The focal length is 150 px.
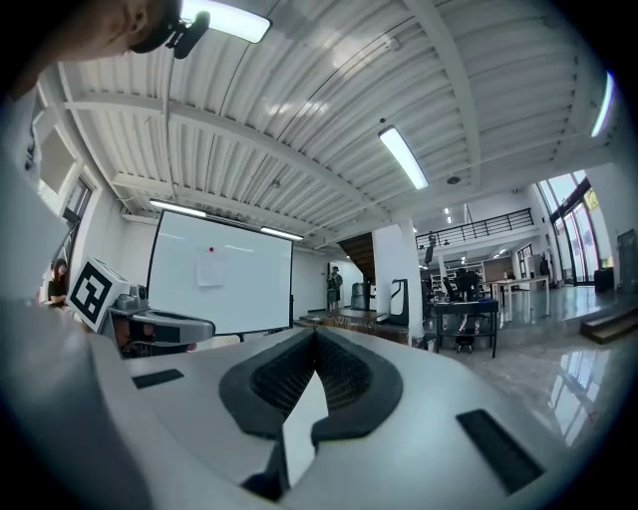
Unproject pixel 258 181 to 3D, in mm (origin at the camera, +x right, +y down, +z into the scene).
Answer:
(-974, -1181, 2321)

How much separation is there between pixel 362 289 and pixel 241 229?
4.320 metres

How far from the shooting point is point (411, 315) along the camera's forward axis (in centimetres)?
254.7

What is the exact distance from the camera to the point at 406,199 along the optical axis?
279.2 centimetres

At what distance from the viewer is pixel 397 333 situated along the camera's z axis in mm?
2722

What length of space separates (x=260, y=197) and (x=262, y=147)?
55.16 inches

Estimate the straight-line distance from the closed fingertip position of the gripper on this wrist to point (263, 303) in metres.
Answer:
1.318

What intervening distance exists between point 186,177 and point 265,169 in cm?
144.9

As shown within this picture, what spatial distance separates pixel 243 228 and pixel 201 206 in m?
2.728

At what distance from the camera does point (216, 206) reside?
8.875 feet

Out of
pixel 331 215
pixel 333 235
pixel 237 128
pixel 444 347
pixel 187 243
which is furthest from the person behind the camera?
pixel 333 235

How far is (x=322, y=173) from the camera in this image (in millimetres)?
2008

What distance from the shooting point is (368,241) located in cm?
448.4

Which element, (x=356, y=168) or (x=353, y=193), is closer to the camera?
(x=356, y=168)

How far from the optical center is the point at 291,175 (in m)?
2.222

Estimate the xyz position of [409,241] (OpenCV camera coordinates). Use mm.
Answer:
(1972, -220, 2924)

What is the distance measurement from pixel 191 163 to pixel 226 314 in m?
2.276

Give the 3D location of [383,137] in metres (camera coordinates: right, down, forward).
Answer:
(0.644, -1.103, 1.188)

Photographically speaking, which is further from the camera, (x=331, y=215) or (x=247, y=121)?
(x=331, y=215)

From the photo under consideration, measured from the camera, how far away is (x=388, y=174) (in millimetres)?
2132

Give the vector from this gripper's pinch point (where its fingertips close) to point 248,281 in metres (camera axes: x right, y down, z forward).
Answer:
(-0.570, 0.199, 1.104)

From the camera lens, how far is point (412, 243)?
287.3cm

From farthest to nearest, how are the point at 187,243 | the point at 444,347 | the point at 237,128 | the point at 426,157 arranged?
the point at 444,347 > the point at 426,157 > the point at 237,128 > the point at 187,243

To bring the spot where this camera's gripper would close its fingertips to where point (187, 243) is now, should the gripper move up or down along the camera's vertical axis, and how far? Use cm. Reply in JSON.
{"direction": "up", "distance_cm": 11.4}

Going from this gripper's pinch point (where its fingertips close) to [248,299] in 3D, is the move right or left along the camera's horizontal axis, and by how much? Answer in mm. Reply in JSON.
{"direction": "left", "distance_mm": 567}

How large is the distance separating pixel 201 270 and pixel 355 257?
476.2 cm

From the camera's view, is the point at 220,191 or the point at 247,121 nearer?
the point at 247,121
